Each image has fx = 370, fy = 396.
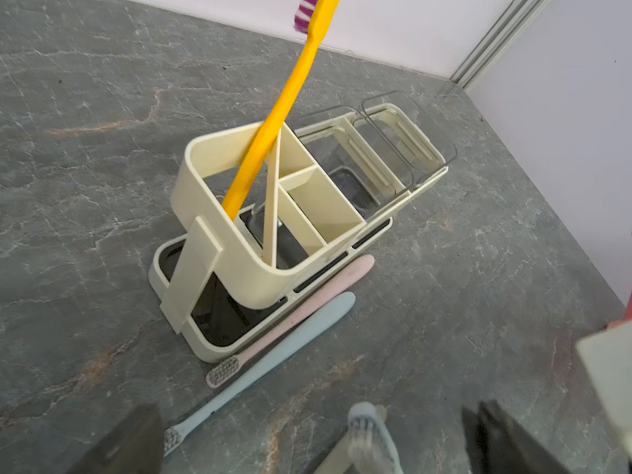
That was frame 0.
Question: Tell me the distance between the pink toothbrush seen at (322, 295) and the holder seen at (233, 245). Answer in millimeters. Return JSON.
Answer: {"answer_mm": 155}

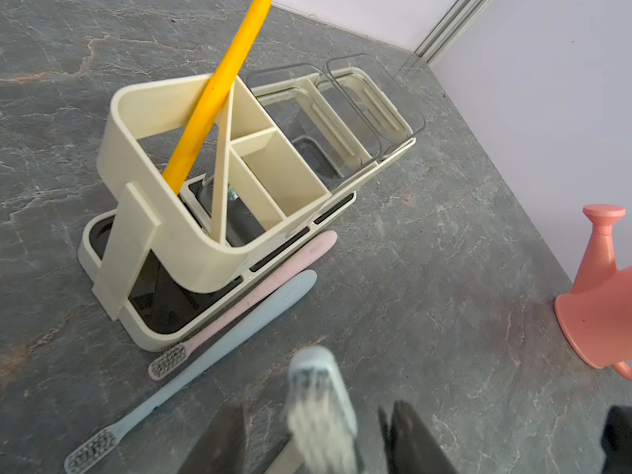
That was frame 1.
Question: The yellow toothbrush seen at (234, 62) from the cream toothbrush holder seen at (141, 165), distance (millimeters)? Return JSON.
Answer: {"answer_mm": 68}

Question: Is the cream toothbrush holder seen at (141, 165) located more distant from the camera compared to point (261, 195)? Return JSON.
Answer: {"answer": false}

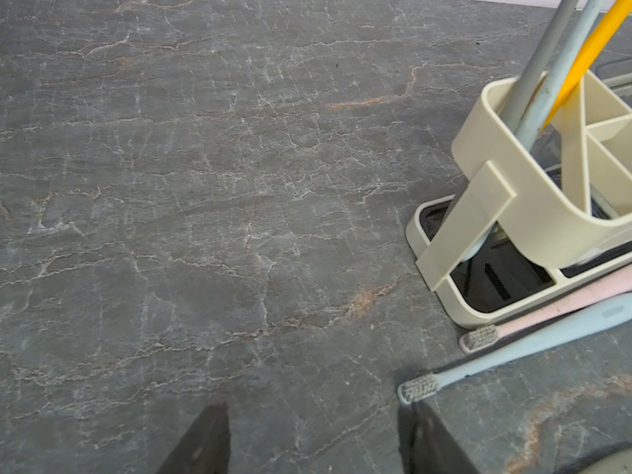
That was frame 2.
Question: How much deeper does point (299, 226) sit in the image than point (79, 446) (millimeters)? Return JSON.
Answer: {"answer_mm": 74}

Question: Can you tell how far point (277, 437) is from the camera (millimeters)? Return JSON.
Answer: {"answer_mm": 196}

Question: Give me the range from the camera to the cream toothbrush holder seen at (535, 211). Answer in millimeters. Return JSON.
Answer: {"answer_mm": 156}

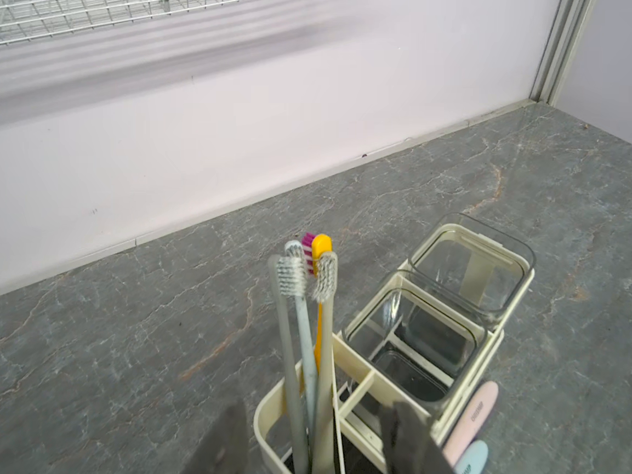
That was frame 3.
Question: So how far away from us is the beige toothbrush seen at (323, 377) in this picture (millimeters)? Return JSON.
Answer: {"answer_mm": 222}

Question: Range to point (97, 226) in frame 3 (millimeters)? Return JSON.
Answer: {"answer_mm": 469}

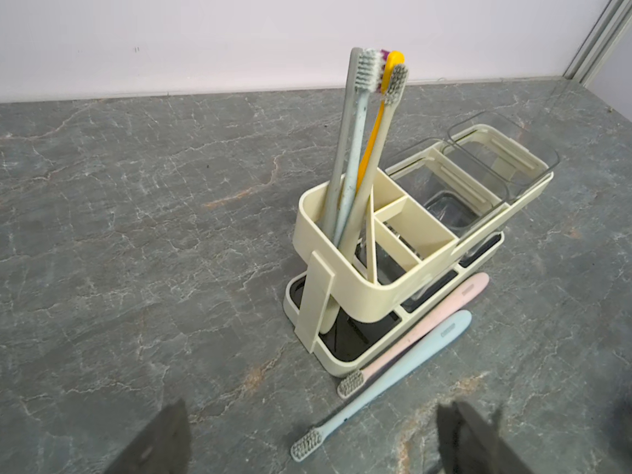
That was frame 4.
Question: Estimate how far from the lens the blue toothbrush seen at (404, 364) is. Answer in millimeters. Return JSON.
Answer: {"answer_mm": 293}

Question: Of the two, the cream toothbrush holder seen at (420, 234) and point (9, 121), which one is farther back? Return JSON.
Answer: {"answer": "point (9, 121)"}

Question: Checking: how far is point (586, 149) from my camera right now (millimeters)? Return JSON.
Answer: {"answer_mm": 542}

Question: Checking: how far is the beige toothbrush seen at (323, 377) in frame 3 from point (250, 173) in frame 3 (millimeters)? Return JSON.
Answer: {"answer_mm": 359}

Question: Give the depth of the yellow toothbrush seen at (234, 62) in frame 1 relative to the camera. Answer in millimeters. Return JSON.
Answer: {"answer_mm": 169}

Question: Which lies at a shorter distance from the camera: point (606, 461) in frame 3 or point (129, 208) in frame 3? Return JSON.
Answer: {"answer": "point (606, 461) in frame 3"}

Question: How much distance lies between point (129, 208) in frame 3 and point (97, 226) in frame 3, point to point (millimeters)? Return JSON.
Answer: {"answer_mm": 45}

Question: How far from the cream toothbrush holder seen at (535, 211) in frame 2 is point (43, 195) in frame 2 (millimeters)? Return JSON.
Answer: {"answer_mm": 293}

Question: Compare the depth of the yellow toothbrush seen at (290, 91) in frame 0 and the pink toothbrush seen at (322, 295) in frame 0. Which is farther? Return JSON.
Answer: {"answer": "pink toothbrush"}

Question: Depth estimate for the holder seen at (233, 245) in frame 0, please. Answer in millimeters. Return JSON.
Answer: {"answer_mm": 164}

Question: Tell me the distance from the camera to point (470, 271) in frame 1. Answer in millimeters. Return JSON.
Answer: {"answer_mm": 442}

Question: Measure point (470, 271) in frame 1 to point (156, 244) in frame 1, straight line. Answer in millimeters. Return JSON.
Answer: {"answer_mm": 385}

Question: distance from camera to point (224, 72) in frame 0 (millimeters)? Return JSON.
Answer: {"answer_mm": 399}

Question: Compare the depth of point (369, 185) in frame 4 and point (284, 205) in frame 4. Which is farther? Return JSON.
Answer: {"answer": "point (284, 205) in frame 4"}

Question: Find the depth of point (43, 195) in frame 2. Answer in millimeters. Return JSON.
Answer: {"answer_mm": 247}

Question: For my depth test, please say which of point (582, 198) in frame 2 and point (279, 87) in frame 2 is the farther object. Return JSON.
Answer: {"answer": "point (279, 87) in frame 2"}

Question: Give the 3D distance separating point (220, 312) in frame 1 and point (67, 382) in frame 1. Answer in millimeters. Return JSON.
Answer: {"answer_mm": 87}

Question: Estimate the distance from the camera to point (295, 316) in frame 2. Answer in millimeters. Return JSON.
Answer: {"answer_mm": 227}

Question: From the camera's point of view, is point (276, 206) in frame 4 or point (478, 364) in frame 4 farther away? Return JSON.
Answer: {"answer": "point (276, 206) in frame 4"}

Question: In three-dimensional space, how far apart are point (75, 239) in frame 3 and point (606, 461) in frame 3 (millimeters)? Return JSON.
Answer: {"answer_mm": 575}

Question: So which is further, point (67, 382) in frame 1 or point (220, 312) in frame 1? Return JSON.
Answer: {"answer": "point (220, 312) in frame 1"}

